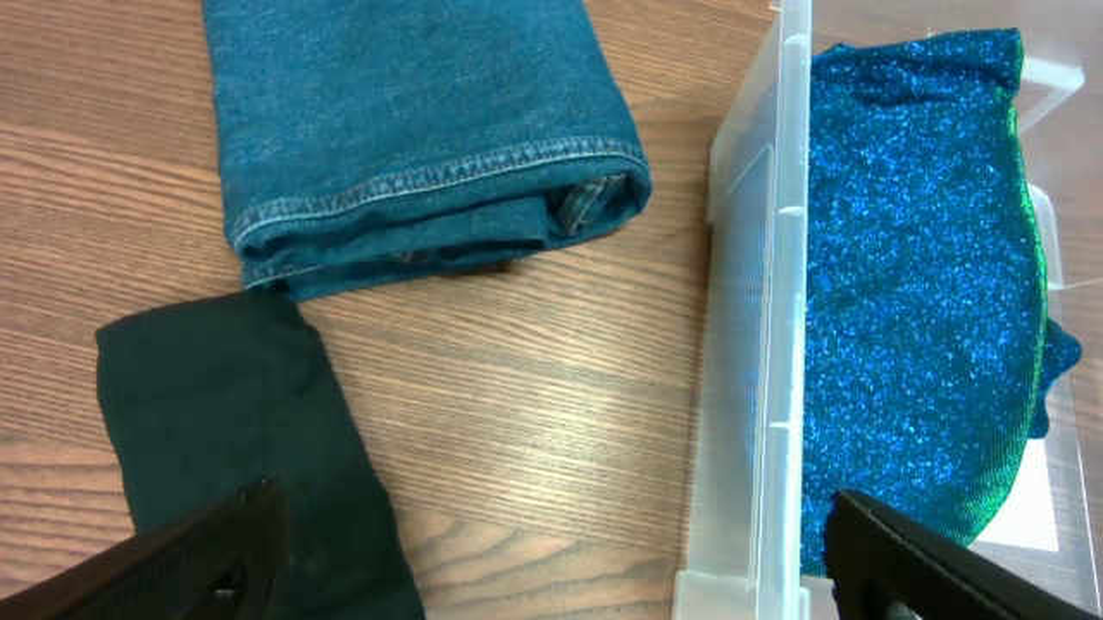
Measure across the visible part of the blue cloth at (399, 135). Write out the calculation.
Actual size: about 20.2 cm
Opposite edges: (219, 153), (627, 114)
Size in pixels = sqrt((627 - 219)^2 + (153 - 114)^2) = 410 px
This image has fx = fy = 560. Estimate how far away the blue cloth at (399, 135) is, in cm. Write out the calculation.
Depth = focal length * actual size / size in pixels = 560 * 20.2 / 410 = 27.6 cm
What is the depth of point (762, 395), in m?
0.20
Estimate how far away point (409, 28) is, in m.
0.30
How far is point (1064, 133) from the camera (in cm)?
33.6
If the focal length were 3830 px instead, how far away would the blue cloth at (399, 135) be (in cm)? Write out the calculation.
Depth = focal length * actual size / size in pixels = 3830 * 20.2 / 410 = 188.7 cm
